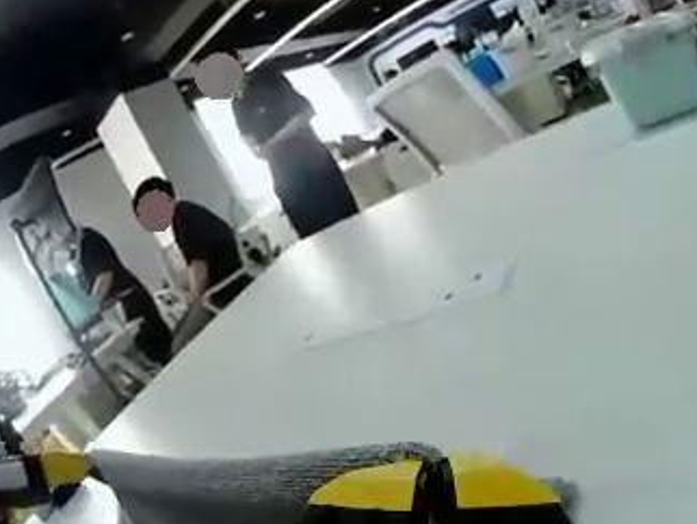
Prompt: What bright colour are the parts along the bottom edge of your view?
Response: They are bright yellow, next to some black parts.

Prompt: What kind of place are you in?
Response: You can see an indoor office or workspace with desks and chairs.

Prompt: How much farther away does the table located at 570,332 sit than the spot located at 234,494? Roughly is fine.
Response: 9 centimeters

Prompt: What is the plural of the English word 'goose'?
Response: The plural of 'goose' is 'geese'.

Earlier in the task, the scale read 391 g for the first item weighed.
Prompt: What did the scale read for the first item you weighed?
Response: 391 g

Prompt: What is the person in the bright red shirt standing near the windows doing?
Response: Nobody wears red; that person's clothes are dark.

